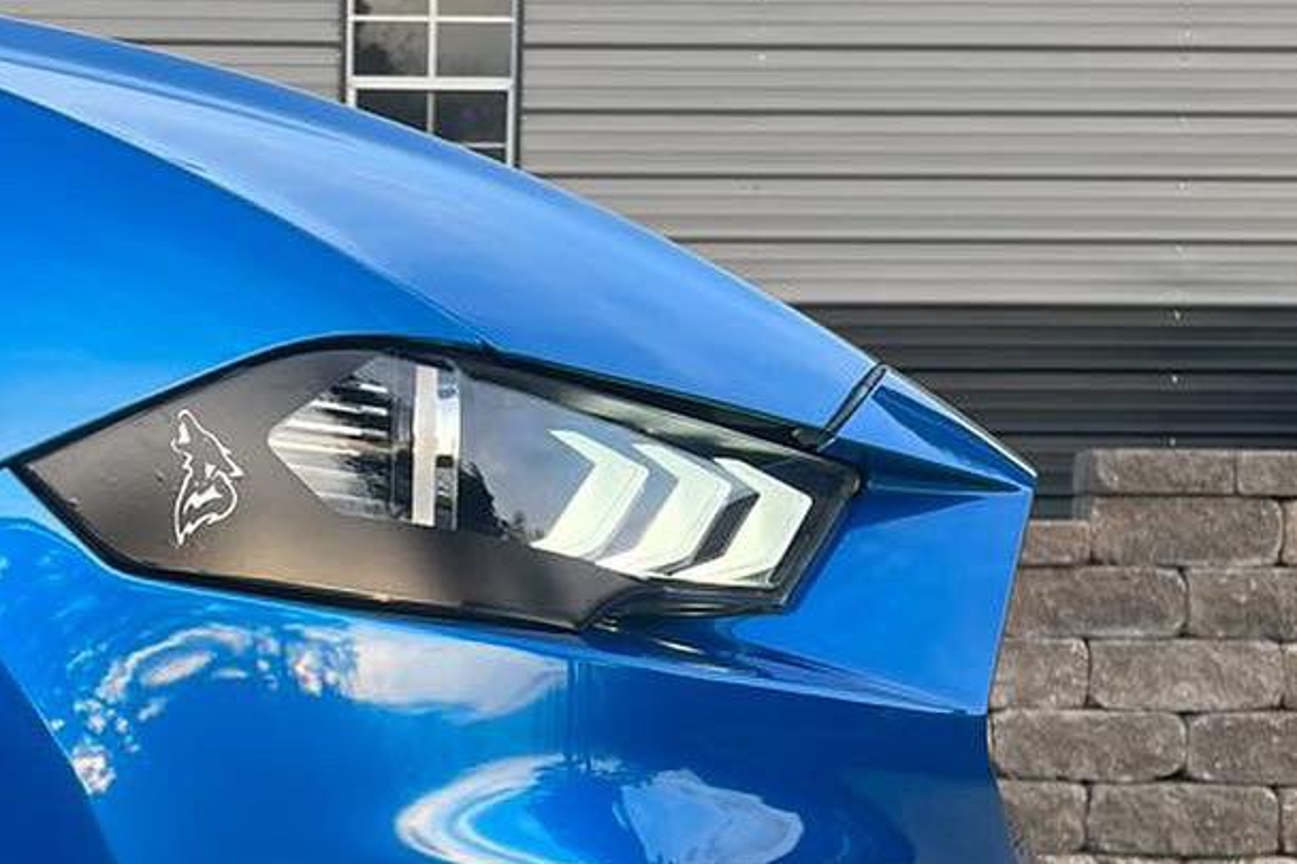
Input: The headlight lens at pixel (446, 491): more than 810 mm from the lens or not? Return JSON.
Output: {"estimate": true}
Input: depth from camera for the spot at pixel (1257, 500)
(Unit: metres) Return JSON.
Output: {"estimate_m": 4.867}
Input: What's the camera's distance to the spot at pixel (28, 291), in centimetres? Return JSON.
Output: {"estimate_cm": 131.1}
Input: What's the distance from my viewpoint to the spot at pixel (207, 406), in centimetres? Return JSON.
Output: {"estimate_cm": 130.9}
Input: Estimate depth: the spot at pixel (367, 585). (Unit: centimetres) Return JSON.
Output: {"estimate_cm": 131.2}
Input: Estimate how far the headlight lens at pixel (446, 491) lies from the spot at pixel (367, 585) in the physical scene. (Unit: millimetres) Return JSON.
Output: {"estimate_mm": 63}
